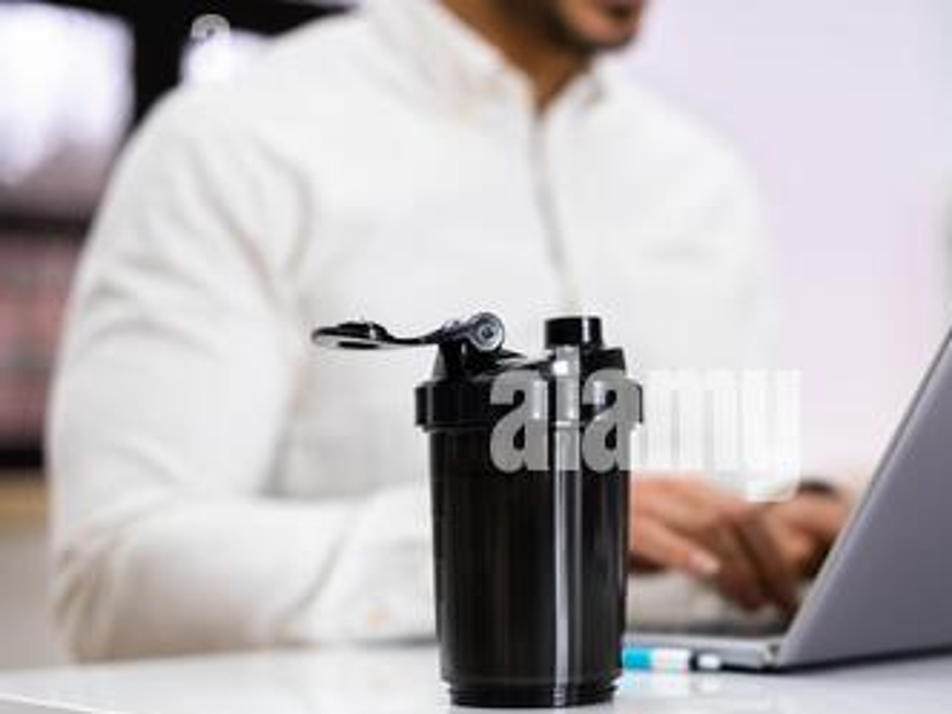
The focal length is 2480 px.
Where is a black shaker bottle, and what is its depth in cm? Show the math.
Pixel: (523, 506)
Edge pixels: (494, 316), (546, 706)
Size in pixels = √((546 - 494)² + (706 - 316)²) = 393 px
Physical size ≈ 16.8 cm
Distance from the camera = focal length × physical size / size in pixels = 2480 × 16.8 / 393 = 106.0 cm
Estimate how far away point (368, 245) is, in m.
1.79
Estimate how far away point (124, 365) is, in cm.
166.4
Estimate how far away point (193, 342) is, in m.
1.68
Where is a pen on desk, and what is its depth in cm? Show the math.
Pixel: (669, 660)
Edge pixels: (623, 658), (721, 663)
Size in pixels = √((721 - 623)² + (663 - 658)²) = 98 px
Physical size ≈ 4.9 cm
Distance from the camera = focal length × physical size / size in pixels = 2480 × 4.9 / 98 = 124.0 cm
